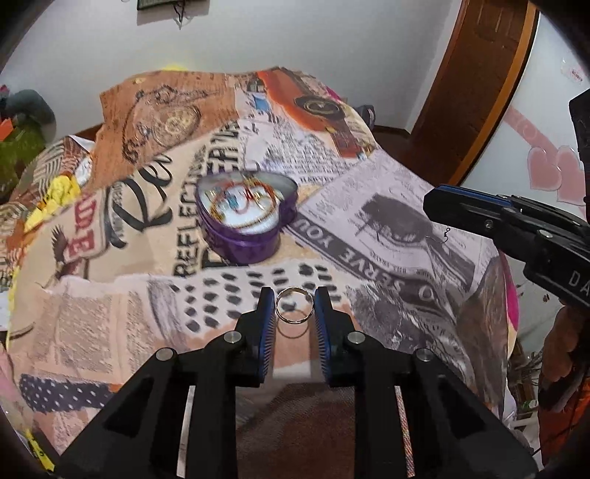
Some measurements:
<question>Which one is farther, camera-wise: point column 483, row 291 or point column 191, row 125?</question>
<answer>Point column 191, row 125</answer>
<question>So which is further, point column 446, row 128 or point column 236, row 94?</question>
<answer>Point column 446, row 128</answer>
<question>For this image, determine the depth of the purple heart-shaped tin at column 245, row 217.</question>
<answer>About 18.9 cm</answer>
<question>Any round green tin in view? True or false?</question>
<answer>False</answer>
